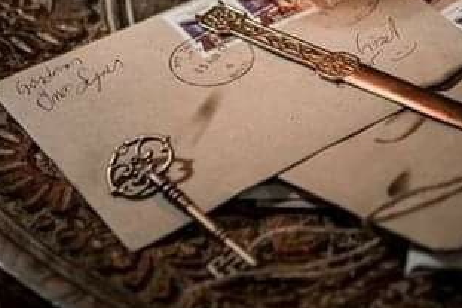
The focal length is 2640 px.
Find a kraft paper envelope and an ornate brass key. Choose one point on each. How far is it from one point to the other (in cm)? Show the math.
Kraft paper envelope: pixel (233, 82), depth ≈ 102.7 cm
Ornate brass key: pixel (153, 179), depth ≈ 98.1 cm
Offset in the image plane ≈ 4.2 cm
Depth offset = 102.7 − 98.1 = 4.6 cm
Straight-line distance = √(offset in the image plane² + depth offset²) = √(4.2² + 4.6²) = 6.2 cm
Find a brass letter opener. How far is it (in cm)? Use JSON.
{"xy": [375, 82], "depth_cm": 101.6}
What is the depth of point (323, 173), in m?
0.980
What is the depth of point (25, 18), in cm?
107.8
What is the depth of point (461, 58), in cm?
102.8
